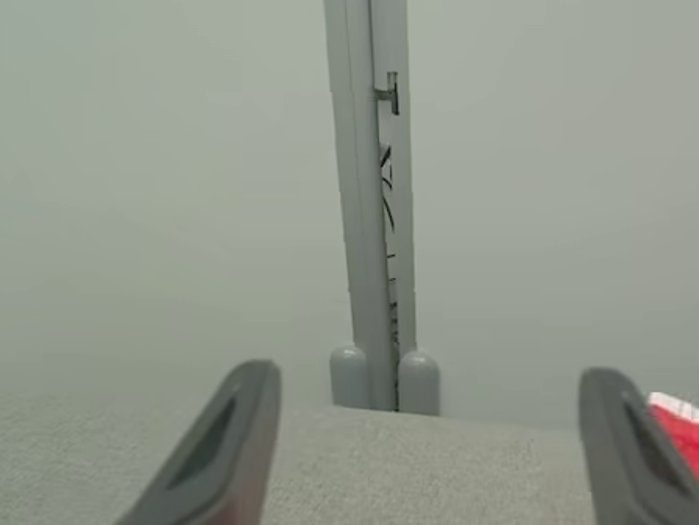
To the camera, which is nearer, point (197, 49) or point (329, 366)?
point (197, 49)

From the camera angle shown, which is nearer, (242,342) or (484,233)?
(484,233)

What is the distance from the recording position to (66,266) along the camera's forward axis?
0.865 m

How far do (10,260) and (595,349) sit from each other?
63.2 centimetres

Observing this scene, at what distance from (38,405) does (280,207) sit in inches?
12.69

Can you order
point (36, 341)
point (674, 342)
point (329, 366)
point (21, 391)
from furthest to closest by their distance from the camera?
point (36, 341)
point (329, 366)
point (674, 342)
point (21, 391)

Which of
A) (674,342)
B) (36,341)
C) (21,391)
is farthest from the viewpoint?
(36,341)

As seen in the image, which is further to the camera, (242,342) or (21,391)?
(242,342)

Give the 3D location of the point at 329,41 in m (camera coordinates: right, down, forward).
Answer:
(-0.014, -0.183, 0.671)

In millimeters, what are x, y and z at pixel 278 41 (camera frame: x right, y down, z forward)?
(-58, -186, 686)

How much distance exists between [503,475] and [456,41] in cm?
38.6

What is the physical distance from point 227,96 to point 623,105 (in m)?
0.345

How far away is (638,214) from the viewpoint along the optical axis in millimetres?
633

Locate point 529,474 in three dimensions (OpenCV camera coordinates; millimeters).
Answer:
(92, 107, 377)

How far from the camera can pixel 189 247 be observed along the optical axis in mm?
800

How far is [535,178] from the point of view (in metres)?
0.654

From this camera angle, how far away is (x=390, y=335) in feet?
2.551

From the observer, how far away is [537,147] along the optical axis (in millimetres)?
644

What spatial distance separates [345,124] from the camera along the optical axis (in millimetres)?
697

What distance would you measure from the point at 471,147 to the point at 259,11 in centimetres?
21.0

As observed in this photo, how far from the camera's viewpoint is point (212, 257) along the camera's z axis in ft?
2.609

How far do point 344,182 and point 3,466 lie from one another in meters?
0.394

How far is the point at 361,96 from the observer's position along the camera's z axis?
2.238 feet
